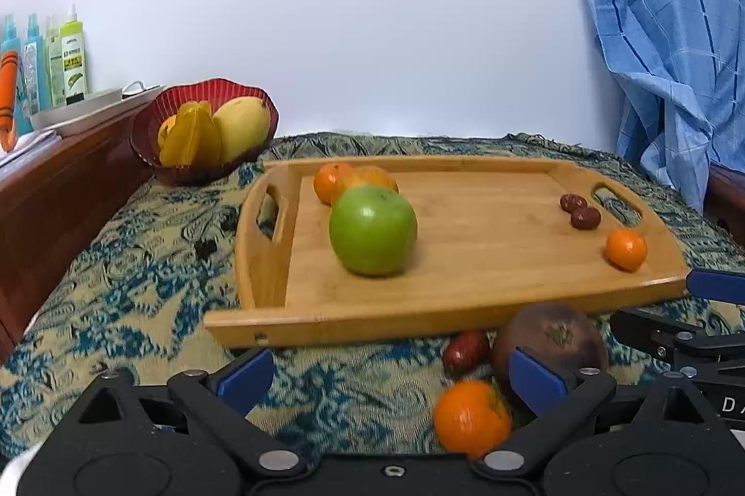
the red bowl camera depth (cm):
54.3
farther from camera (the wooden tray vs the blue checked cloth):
blue checked cloth
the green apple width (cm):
5.8
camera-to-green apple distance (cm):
24.1
